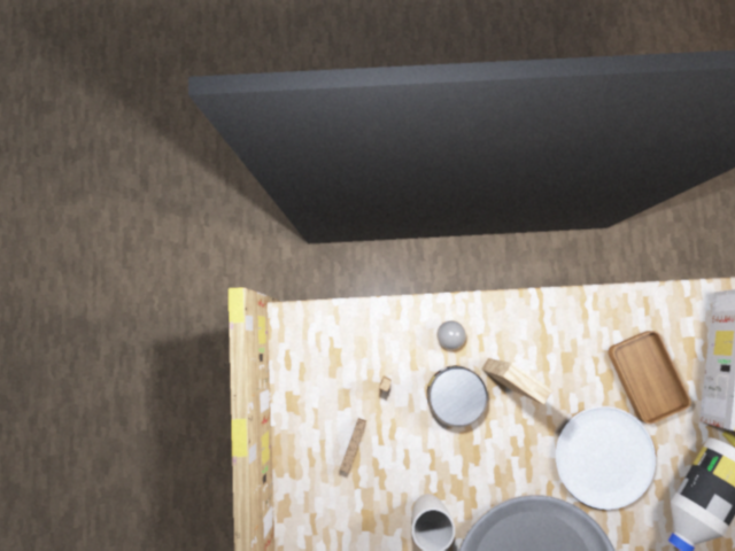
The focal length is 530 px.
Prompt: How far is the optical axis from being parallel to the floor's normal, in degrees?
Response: 7°

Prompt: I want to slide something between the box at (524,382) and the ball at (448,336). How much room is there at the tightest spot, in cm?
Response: 4.5 cm

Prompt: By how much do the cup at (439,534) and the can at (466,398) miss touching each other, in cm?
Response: 9.8 cm

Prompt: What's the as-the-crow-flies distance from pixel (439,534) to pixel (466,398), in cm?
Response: 18.4 cm

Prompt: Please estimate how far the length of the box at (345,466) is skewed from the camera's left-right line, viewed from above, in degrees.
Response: 70°

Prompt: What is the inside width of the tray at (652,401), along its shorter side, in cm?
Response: 7.1 cm

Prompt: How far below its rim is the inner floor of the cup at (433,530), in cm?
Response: 8.2 cm

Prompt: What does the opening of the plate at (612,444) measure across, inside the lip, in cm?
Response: 13.9 cm

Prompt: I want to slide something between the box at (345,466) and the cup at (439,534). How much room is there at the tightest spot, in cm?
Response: 10.1 cm

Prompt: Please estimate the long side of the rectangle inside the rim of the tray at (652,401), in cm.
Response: 11.6 cm

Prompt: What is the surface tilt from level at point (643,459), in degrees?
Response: 18°

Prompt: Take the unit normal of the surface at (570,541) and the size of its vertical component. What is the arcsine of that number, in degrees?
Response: 90°

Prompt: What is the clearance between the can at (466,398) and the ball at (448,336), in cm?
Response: 2.3 cm

